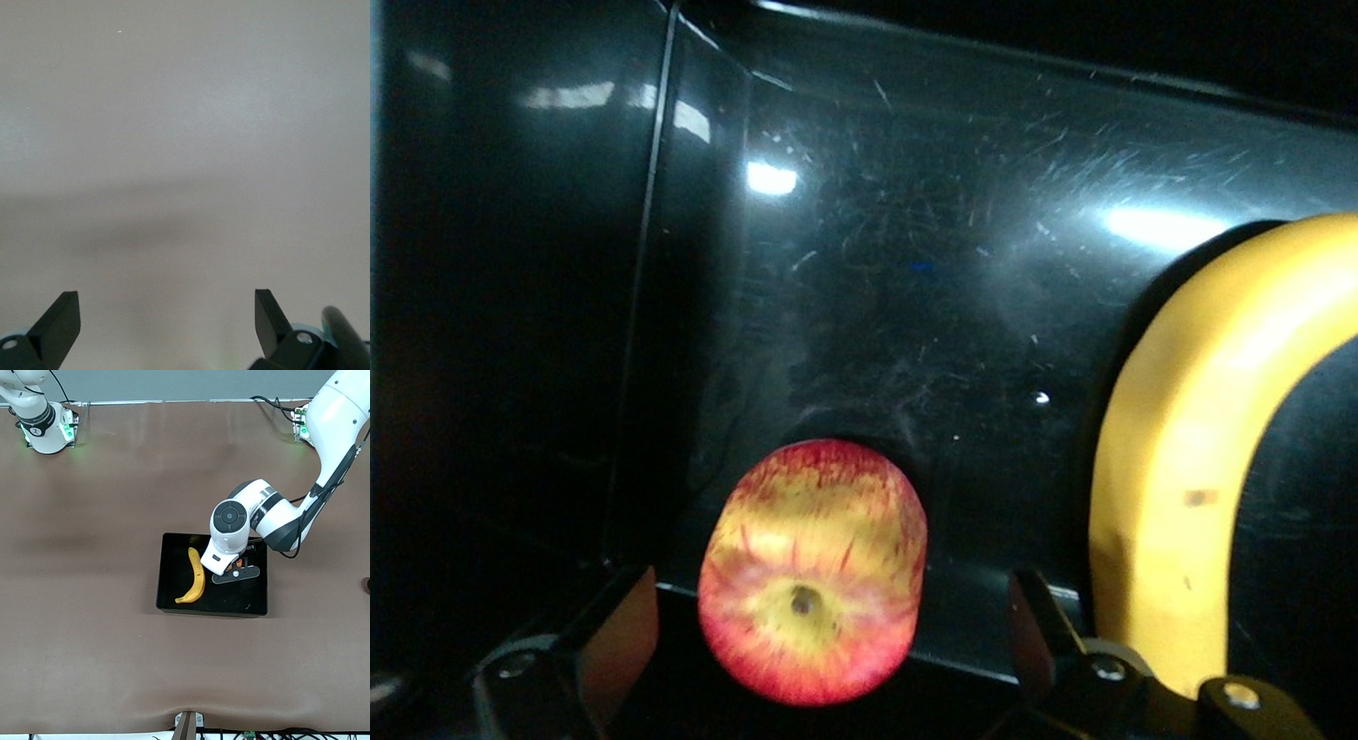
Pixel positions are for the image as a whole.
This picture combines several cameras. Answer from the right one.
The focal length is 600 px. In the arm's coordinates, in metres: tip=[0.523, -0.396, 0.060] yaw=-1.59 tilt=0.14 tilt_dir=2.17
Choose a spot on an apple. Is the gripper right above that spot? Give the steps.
Apple: at (814, 592)
Going straight down, the gripper lands at: (831, 601)
Offset right in the image ≈ -0.003 m
Offset up in the image ≈ 0.007 m
Image right, in the arm's axes = (cos(yaw), sin(yaw)) = (cos(-1.59), sin(-1.59)) = (-0.019, -1.000)
Image up, in the arm's axes = (-sin(yaw), cos(yaw)) = (1.000, -0.019)
Move = offset right * image right + offset up * image up = -0.003 * (-0.019, -1.000) + 0.007 * (1.000, -0.019) = (0.007, 0.003) m
New position = tip + move = (0.523, -0.396) + (0.007, 0.003) = (0.530, -0.393) m
Distance to move = sqrt(0.007^2 + 0.003^2) = 0.008 m
Lined up (within 0.02 m)? 0.008 < 0.02, so yes
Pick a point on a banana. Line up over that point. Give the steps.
Banana: at (1196, 480)
Going straight down, the gripper lands at: (831, 601)
Offset right in the image ≈ 0.099 m
Offset up in the image ≈ 0.033 m
Image right, in the arm's axes = (cos(yaw), sin(yaw)) = (cos(-1.59), sin(-1.59)) = (-0.019, -1.000)
Image up, in the arm's axes = (-sin(yaw), cos(yaw)) = (1.000, -0.019)
Move = offset right * image right + offset up * image up = 0.099 * (-0.019, -1.000) + 0.033 * (1.000, -0.019) = (0.031, -0.100) m
New position = tip + move = (0.523, -0.396) + (0.031, -0.100) = (0.554, -0.496) m
Distance to move = sqrt(0.031^2 + (-0.100)^2) = 0.105 m
Lined up already (within 0.02 m)? 0.105 >= 0.02, so no
